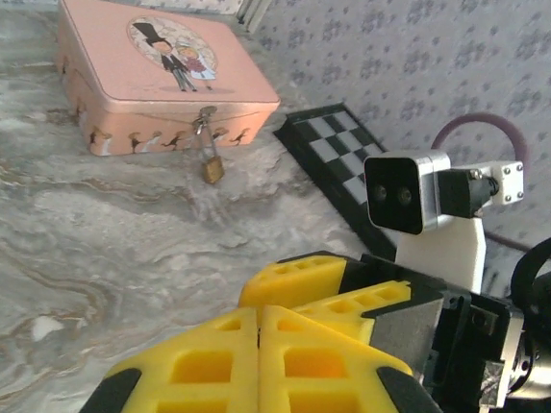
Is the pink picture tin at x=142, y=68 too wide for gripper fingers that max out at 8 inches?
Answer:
Yes.
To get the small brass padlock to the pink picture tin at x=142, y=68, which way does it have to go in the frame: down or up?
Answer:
Up.
